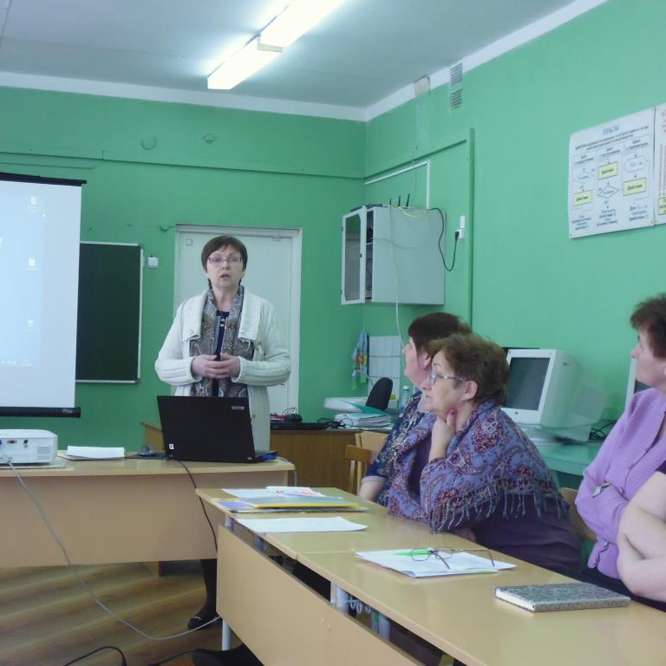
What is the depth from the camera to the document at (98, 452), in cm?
435.9
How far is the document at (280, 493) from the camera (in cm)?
358.7
